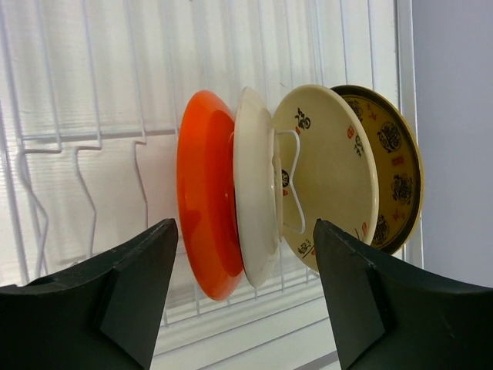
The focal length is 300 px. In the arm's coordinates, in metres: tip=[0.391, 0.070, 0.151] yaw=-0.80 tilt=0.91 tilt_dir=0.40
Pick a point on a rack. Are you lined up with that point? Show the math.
Rack: at (78, 139)
Going straight down, the gripper lands at: (222, 218)
Error right in the image ≈ -0.083 m
Error up in the image ≈ 0.054 m
Image right, in the arm's axes = (cos(yaw), sin(yaw)) = (cos(-0.80), sin(-0.80)) = (0.697, -0.717)
Image up, in the arm's axes = (-sin(yaw), cos(yaw)) = (0.717, 0.697)
Move = error right · image right + error up · image up = -0.083 · (0.697, -0.717) + 0.054 · (0.717, 0.697) = (-0.019, 0.097) m
Target = tip + move = (0.391, 0.070) + (-0.019, 0.097) = (0.372, 0.167) m
Length of the move = √((-0.019)² + 0.097²) = 0.099 m
Lined up (within 0.02 m)? 0.099 ≥ 0.02, so no
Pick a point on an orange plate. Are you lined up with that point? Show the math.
Orange plate: at (204, 193)
Going straight down, the gripper lands at: (222, 218)
Error right in the image ≈ -0.010 m
Error up in the image ≈ 0.014 m
Image right, in the arm's axes = (cos(yaw), sin(yaw)) = (cos(-0.80), sin(-0.80)) = (0.697, -0.717)
Image up, in the arm's axes = (-sin(yaw), cos(yaw)) = (0.717, 0.697)
Move = error right · image right + error up · image up = -0.010 · (0.697, -0.717) + 0.014 · (0.717, 0.697) = (0.003, 0.017) m
Target = tip + move = (0.391, 0.070) + (0.003, 0.017) = (0.394, 0.087) m
Length of the move = √(0.003² + 0.017²) = 0.017 m
Lined up (within 0.02 m)? 0.017 < 0.02, so yes
